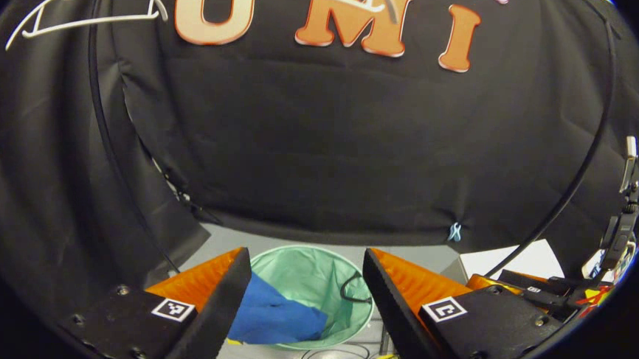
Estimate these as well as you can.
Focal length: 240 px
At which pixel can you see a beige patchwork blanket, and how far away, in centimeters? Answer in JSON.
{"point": null, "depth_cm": null}
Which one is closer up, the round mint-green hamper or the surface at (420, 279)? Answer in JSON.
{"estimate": "surface at (420, 279)"}
